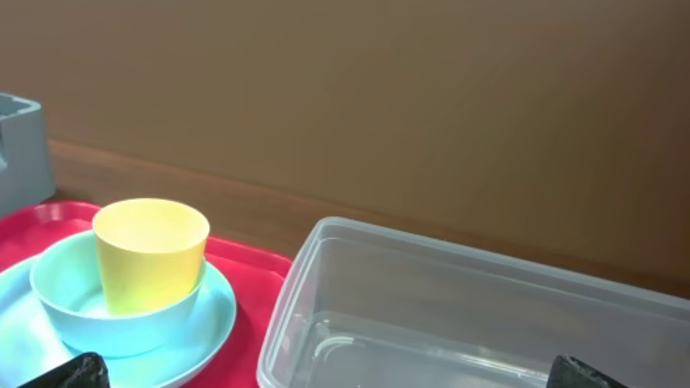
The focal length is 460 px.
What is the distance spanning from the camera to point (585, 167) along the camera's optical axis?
1.824ft

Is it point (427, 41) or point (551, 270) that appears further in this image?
point (427, 41)

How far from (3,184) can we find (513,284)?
1.592 ft

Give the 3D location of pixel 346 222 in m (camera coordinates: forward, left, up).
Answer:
(0.361, -0.001, -0.023)

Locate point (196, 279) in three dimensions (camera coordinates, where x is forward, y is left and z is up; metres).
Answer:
(0.313, 0.104, -0.060)

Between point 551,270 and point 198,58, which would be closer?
point 551,270

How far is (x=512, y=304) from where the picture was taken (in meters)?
0.376

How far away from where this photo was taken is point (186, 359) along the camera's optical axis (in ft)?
1.002

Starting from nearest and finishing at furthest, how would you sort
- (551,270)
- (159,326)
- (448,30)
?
(159,326) < (551,270) < (448,30)

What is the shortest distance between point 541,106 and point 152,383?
0.486 meters

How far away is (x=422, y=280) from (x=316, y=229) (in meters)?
0.103

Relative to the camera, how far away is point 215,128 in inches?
24.28

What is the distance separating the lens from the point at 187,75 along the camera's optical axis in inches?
23.39

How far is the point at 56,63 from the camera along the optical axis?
2.022ft

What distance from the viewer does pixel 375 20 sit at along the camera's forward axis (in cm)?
53.1

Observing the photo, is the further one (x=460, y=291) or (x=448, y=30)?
(x=448, y=30)

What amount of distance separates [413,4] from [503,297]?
333 mm

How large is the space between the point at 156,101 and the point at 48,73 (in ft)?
0.537

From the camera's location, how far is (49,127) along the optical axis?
2.145 feet

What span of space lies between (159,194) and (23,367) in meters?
0.302

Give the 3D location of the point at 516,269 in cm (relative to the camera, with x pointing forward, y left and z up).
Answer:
(35.8, -13.3, -5.9)

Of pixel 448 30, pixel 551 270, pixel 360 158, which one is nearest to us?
pixel 551 270

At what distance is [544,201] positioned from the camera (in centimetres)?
58.1
